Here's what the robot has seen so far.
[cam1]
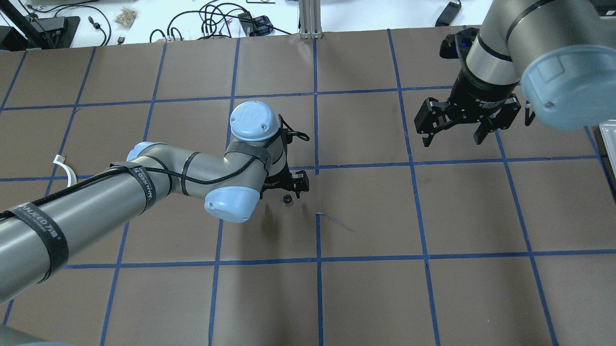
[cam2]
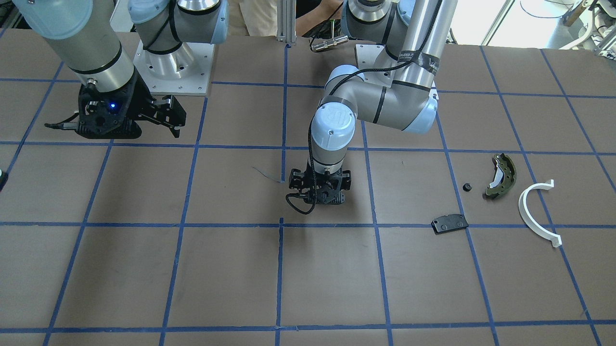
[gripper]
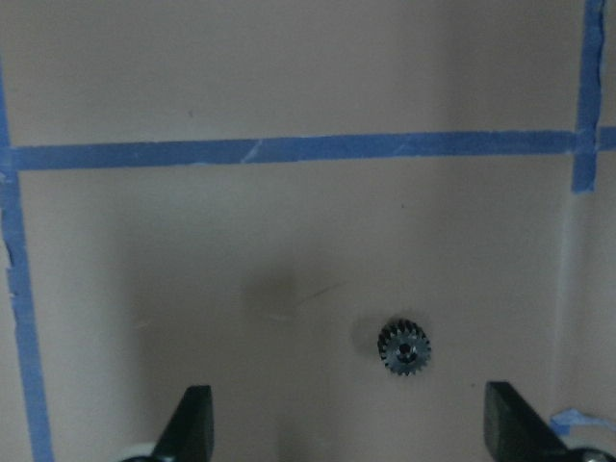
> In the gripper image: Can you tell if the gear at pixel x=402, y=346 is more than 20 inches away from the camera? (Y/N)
N
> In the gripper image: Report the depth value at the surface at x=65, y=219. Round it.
7 inches
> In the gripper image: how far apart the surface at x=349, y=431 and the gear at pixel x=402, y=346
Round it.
2 inches
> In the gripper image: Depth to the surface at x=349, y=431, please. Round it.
8 inches
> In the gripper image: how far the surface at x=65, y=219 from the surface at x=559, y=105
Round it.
8 inches
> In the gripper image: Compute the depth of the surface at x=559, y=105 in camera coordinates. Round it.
7 inches
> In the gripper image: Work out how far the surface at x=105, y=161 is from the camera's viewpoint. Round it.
7 inches
